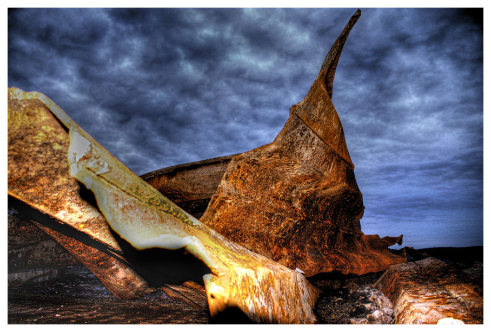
The depth of the debris in foreground @ 151,218 is 6.1 ft.
